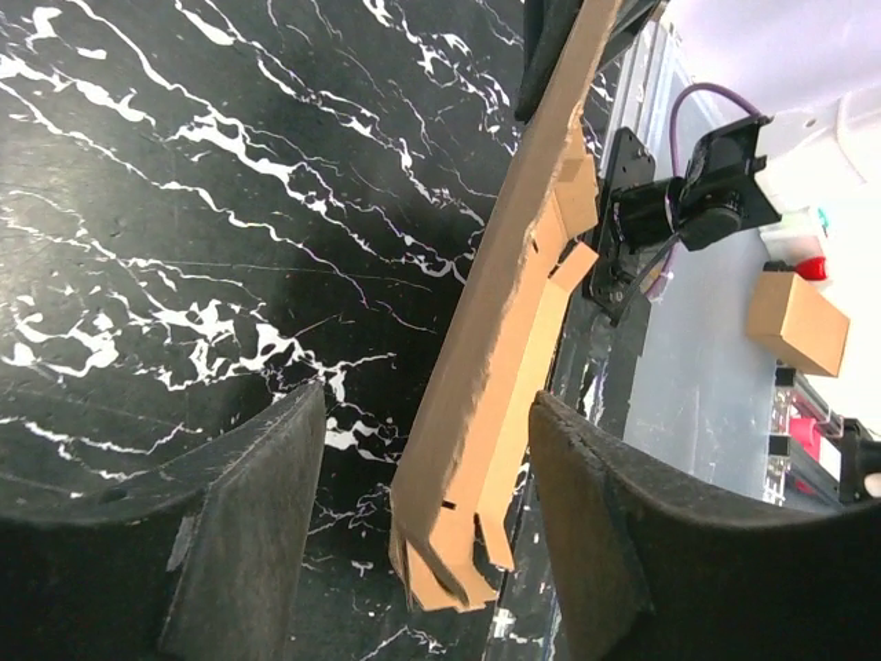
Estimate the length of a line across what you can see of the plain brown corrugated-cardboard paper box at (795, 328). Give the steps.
Actual size ≈ 10.1 cm
Endpoints: (776, 355), (821, 294)
Size in the image = √((821 − 776)² + (355 − 294)²) = 76 px
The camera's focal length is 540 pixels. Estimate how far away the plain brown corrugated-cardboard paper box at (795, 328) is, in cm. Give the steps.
Depth = focal length × actual size / size in the image = 540 × 10.1 / 76 = 71.8 cm
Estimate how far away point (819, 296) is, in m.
0.74
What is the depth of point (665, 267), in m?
0.60
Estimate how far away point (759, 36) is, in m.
0.63
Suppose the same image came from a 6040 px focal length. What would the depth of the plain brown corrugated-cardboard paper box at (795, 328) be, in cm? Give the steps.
Depth = focal length × actual size / size in the image = 6040 × 10.1 / 76 = 802.7 cm
